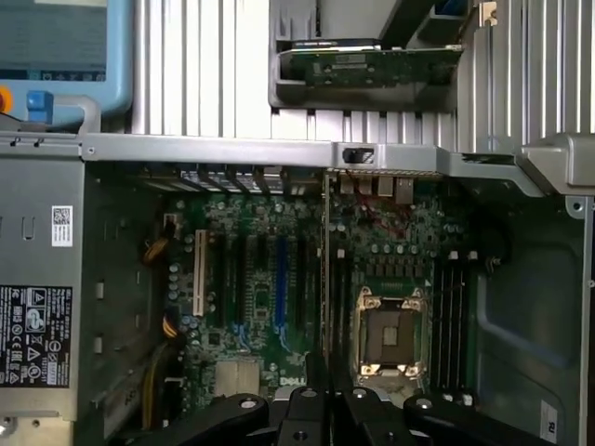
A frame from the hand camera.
Please tell me the depth of the spot at pixel [112, 328] as seen from the camera. Report lengths in millimetres. Roughly is fine. About 273 mm.
How far into the scene is the spot at pixel [104, 32], counting from the camera, in millimetres? Roughly is fine. About 362 mm.
how far away is the spot at pixel [161, 167] from the camera in this shot
Report lengths in millimetres. Roughly is fine. About 263 mm.
Distance of the spot at pixel [517, 148] relative to the spot at pixel [361, 226], in millimetres? Roughly is fine. About 167 mm.
Estimate the real-world distance between the spot at pixel [161, 167] and the spot at pixel [104, 32]. Report lengths in millimetres. Roughly is fine. About 205 mm.
